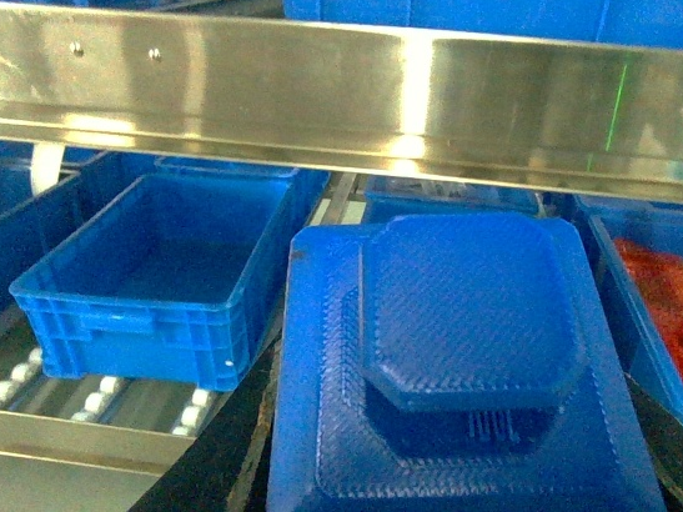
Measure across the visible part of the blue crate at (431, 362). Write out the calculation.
Actual span ≈ 4.5 cm
Edge pixels: (282, 362), (617, 362)
Span in pixels = 617 - 282 = 335 px
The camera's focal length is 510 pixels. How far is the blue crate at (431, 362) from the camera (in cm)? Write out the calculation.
Depth = focal length * actual span / span in pixels = 510 * 4.5 / 335 = 6.9 cm
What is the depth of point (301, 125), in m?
0.349
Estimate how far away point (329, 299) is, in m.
0.069
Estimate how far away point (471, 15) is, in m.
0.347
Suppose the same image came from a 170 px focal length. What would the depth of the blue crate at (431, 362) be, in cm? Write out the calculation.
Depth = focal length * actual span / span in pixels = 170 * 4.5 / 335 = 2.3 cm
